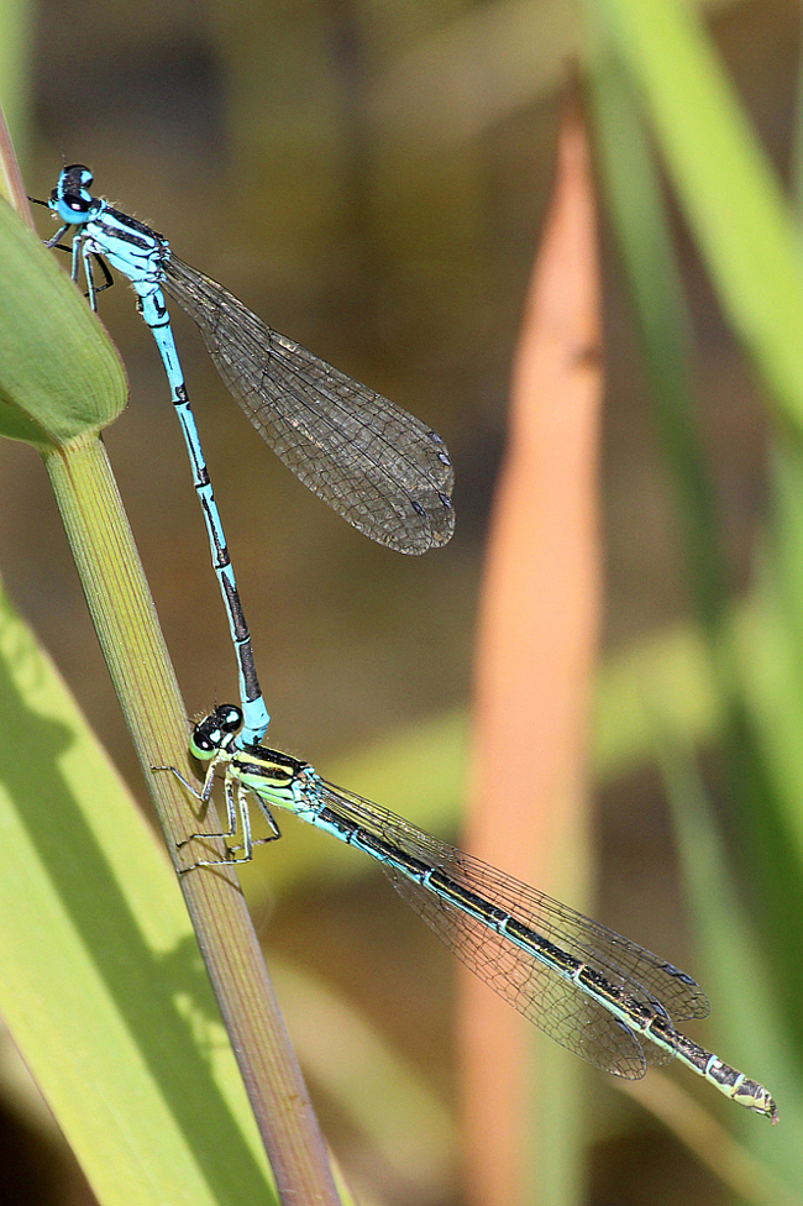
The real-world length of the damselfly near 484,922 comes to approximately 3.3 cm.
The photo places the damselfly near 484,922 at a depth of 7.7 cm.
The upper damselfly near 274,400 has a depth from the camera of 7.8 cm.
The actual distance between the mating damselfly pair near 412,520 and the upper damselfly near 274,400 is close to 0.9 cm.
